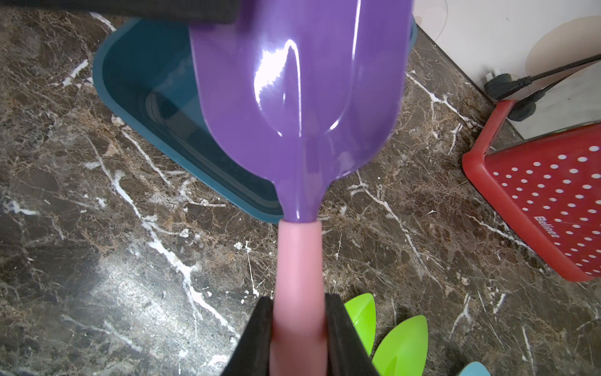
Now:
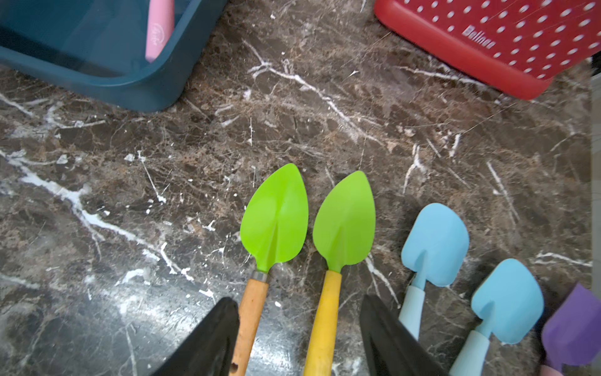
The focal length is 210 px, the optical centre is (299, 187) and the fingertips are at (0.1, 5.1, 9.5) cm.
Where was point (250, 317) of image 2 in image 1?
out of view
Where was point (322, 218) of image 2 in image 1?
[384, 349]
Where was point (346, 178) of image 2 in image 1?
[410, 318]
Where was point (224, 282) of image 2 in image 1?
out of view
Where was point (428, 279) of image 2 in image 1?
out of view
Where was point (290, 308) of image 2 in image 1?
out of view
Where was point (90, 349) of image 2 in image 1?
out of view
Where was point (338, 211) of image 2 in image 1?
[396, 344]
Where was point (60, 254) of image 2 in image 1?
[164, 323]
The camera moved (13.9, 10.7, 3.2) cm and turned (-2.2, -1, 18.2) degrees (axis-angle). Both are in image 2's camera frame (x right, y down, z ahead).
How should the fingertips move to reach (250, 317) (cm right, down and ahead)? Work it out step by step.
In image 1: out of view, so can't triangulate
Estimated depth ≈ 19.5 cm
Right of the camera ≈ -4.5 cm
Down from the camera ≈ 11.3 cm
From the fingertips = (right, down, depth) - fingertips = (-4.5, 11.3, 19.5) - (0.1, 5.1, 9.5) = (-4.6, 6.2, 10.0) cm
If I closed now, would that point be between the fingertips? no
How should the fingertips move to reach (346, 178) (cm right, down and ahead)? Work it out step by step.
In image 1: (410, 318)
Lens distortion: small
Without the rotation = (410, 318) rotated by (2.2, 1, -18.2) degrees = (446, 268)
Parallax in x = 446 - 346 = 100 px
Pixels from centre = 446 - 299 = 147 px
Depth = (focal length × move right - pixels from centre × move ahead) / parallax = (210 × 13.9 - 147 × 3.2) / 100 = (2919 - 470.4) / 100 = 2448.6 / 100 = 24.5 cm
Right of the camera ≈ 5.5 cm
Down from the camera ≈ -0.9 cm
From the fingertips = (right, down, depth) - fingertips = (5.5, -0.9, 24.5) - (0.1, 5.1, 9.5) = (5.4, -6.0, 15.0) cm
If I closed now, would that point be between the fingertips? no
